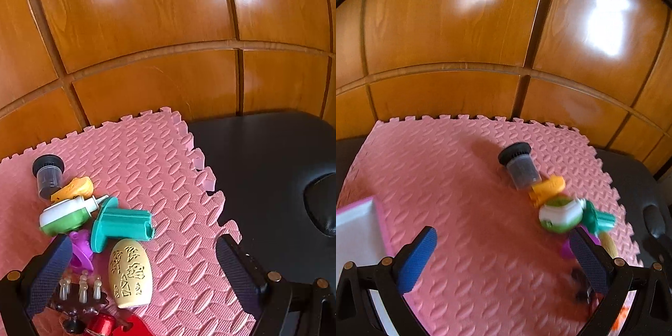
Which sits further from the lens, the yellow egg seen at (x=130, y=273) or the pink mat seen at (x=148, y=161)?
the pink mat
At what distance from the camera does point (x=251, y=253) appear?
0.183m
What's the depth to point (x=26, y=67)?
0.291m
I'd like the distance from the camera to point (x=129, y=122).
0.406m
